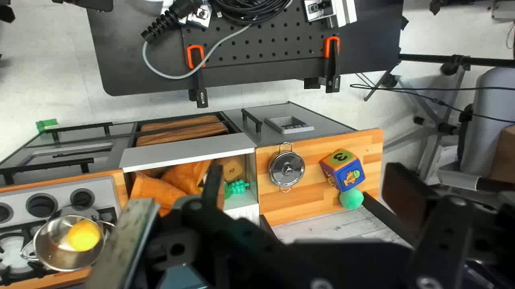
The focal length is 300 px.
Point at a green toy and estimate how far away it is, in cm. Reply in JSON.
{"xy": [351, 197], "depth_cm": 83.6}
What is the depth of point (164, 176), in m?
0.749
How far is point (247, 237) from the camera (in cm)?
8.9
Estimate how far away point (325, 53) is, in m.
0.591
